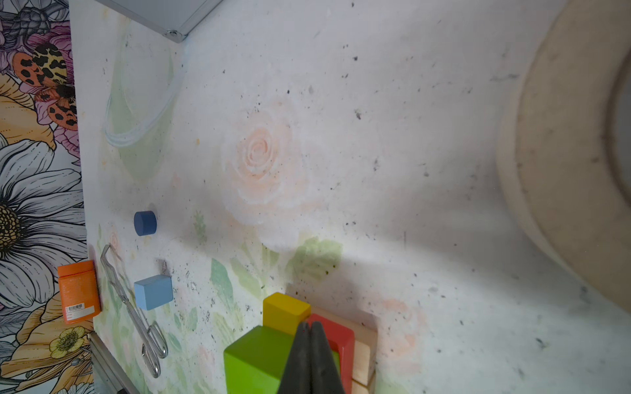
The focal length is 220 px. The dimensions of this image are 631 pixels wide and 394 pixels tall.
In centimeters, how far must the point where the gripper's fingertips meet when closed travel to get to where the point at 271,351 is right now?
4.3

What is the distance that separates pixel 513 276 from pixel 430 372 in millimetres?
66

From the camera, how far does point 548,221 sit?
6.7cm

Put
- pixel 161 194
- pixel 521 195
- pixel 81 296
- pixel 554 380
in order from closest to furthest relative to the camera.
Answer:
1. pixel 521 195
2. pixel 554 380
3. pixel 161 194
4. pixel 81 296

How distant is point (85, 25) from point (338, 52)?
518 mm

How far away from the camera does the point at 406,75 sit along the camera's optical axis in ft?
0.39

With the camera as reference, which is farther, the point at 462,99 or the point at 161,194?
the point at 161,194

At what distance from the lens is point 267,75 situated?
6.70 inches

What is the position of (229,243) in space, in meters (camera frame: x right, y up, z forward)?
(-0.077, -0.032, 0.211)

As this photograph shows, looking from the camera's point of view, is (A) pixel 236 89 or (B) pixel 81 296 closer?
(A) pixel 236 89

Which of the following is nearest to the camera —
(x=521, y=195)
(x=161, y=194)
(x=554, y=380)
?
(x=521, y=195)

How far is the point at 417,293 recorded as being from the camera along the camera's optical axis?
12.3cm

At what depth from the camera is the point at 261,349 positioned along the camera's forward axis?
126 millimetres

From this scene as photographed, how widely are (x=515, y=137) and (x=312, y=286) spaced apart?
13.4 cm

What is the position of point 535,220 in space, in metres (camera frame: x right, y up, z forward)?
(0.070, -0.003, 0.069)

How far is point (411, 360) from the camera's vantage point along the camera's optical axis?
0.418ft

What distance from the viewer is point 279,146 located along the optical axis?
16.9 centimetres

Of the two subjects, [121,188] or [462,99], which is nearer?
[462,99]

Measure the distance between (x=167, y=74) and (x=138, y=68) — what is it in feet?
0.25

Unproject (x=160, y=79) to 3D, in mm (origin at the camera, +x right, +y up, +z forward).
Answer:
(-176, 142, 259)

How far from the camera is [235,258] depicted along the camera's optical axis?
0.684 ft

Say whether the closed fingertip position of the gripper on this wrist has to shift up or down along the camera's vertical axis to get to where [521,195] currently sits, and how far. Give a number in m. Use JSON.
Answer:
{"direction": "up", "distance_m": 0.055}

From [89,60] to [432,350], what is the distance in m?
0.61

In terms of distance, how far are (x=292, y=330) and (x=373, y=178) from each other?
99 millimetres

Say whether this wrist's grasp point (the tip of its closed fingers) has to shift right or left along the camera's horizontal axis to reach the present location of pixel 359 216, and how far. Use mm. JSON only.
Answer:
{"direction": "right", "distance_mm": 32}

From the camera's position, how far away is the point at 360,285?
141 mm

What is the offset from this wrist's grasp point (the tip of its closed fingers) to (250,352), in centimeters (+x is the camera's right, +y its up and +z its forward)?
(-3.2, -2.5, 2.9)
